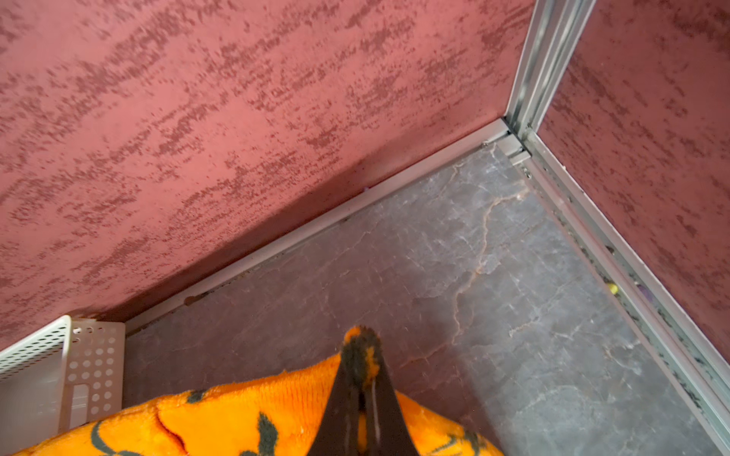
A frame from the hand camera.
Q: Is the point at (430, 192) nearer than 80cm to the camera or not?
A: yes
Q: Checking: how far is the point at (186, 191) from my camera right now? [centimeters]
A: 26.9
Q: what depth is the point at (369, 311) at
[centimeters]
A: 32.4
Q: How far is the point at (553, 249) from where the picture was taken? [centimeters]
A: 28.2
